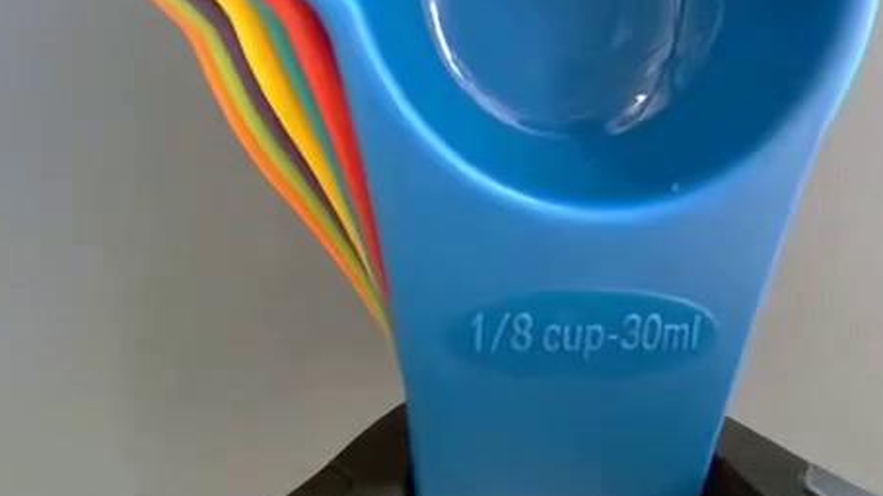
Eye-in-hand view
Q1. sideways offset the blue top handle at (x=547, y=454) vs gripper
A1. left: 0.2 inches

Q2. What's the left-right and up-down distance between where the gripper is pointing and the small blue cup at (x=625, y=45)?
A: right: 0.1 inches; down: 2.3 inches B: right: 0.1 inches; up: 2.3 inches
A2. B

